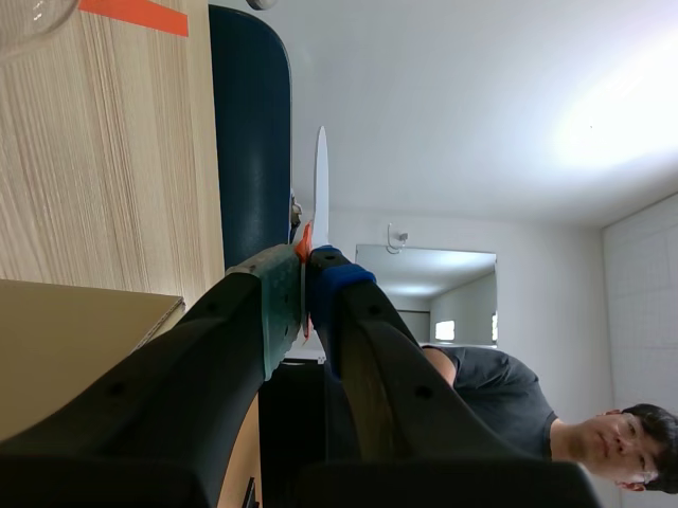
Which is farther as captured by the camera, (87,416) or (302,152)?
(302,152)

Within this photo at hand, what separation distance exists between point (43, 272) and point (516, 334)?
8.292 ft

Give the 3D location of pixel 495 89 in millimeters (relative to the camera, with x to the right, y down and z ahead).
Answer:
(494, -536, 1358)

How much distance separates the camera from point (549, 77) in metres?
1.28

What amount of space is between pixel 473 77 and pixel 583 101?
0.40 meters

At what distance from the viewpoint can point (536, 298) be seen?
244.9cm

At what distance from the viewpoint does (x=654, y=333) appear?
2.02 metres

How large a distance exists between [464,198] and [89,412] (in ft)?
7.67

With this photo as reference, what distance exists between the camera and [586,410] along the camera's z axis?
229.8cm

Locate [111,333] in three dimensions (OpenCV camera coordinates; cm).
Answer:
(-8.7, 3.1, 15.4)

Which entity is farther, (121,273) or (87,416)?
(121,273)

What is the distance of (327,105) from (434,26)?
0.51 m

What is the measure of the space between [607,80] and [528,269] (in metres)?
1.41

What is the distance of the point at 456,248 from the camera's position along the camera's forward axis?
2558 mm

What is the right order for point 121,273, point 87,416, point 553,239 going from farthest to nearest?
point 553,239 → point 121,273 → point 87,416

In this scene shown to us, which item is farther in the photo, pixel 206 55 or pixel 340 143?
pixel 340 143

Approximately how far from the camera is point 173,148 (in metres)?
0.39

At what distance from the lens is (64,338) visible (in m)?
0.15

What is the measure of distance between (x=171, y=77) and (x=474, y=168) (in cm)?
173.6

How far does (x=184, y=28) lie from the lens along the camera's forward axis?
396 mm

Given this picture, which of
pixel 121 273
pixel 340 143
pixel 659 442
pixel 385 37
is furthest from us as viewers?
pixel 340 143

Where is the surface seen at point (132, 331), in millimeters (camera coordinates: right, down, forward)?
(-81, 30, 156)

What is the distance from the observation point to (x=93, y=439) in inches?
2.12
